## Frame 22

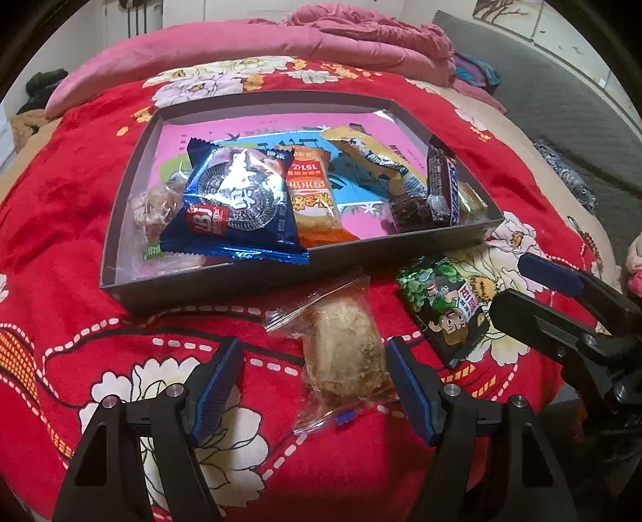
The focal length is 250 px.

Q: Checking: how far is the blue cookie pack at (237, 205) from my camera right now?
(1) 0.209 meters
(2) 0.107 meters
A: (2) 0.107 meters
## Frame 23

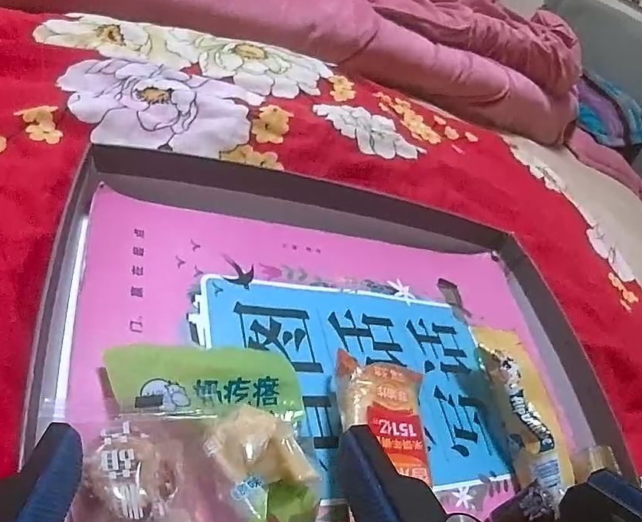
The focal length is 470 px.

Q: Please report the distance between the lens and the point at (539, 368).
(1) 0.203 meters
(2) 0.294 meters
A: (2) 0.294 meters
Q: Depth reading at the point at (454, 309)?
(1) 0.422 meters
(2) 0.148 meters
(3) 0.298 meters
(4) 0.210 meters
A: (3) 0.298 meters
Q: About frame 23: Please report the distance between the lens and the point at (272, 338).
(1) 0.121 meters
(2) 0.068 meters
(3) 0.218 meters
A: (3) 0.218 meters
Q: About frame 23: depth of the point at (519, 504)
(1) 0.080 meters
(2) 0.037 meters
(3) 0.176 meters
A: (3) 0.176 meters
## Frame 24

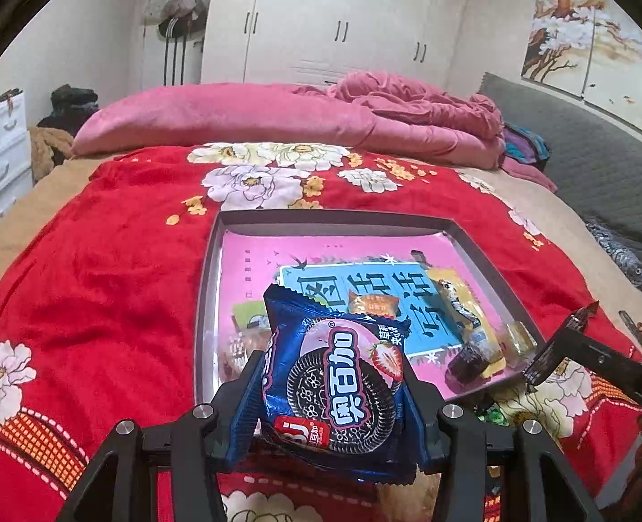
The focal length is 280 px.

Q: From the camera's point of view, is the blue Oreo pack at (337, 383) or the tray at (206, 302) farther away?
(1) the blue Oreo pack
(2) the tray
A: (2) the tray
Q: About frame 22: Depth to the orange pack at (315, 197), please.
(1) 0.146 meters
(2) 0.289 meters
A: (1) 0.146 meters
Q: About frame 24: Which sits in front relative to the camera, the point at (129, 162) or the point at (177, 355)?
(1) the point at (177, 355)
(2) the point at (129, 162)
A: (1) the point at (177, 355)
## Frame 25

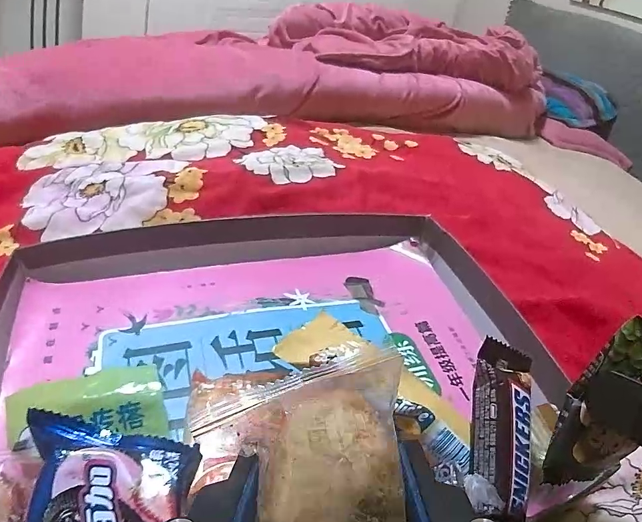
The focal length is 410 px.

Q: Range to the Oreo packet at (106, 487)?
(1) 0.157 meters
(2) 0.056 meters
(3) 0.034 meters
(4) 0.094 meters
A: (4) 0.094 meters
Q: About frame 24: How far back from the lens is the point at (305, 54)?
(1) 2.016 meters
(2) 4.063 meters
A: (1) 2.016 meters
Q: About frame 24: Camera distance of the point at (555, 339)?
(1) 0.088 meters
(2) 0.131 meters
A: (2) 0.131 meters
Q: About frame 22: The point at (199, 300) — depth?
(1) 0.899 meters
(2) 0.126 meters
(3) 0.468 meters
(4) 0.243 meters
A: (2) 0.126 meters
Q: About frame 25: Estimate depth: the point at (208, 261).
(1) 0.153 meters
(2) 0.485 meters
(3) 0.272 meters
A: (3) 0.272 meters
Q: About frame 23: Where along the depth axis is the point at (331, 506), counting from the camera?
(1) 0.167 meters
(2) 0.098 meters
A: (1) 0.167 meters
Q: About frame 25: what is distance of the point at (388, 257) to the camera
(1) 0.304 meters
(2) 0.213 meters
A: (1) 0.304 meters
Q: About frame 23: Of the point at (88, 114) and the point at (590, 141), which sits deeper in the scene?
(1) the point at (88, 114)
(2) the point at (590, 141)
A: (2) the point at (590, 141)
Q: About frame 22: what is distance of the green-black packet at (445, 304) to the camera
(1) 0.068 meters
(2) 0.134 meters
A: (2) 0.134 meters
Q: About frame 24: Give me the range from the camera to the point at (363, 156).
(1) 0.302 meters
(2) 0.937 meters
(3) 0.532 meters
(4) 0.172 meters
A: (3) 0.532 meters
